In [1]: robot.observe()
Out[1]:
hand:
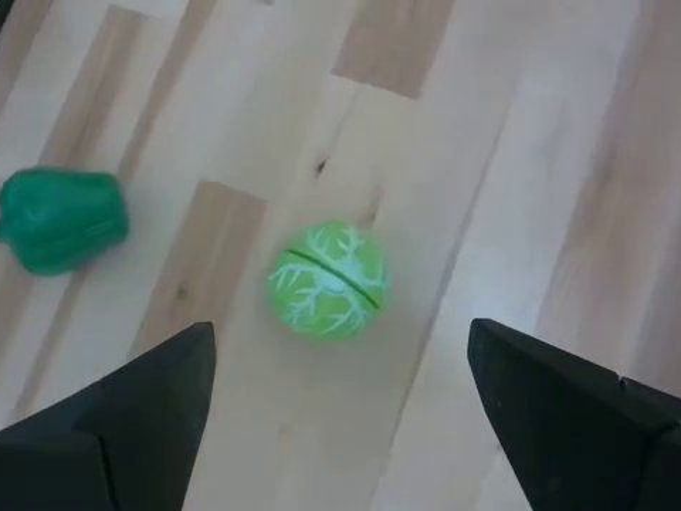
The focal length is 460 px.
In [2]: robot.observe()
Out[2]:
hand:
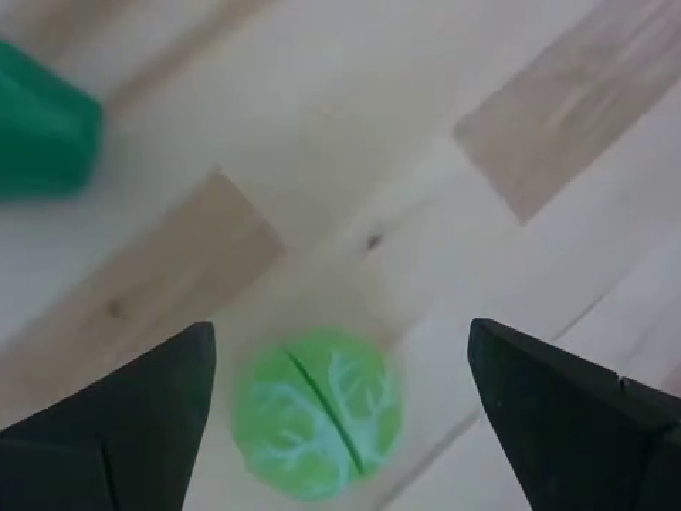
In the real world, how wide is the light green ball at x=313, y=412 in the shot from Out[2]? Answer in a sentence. The light green ball at x=313, y=412 in the shot from Out[2] has a width of 4.8 cm.
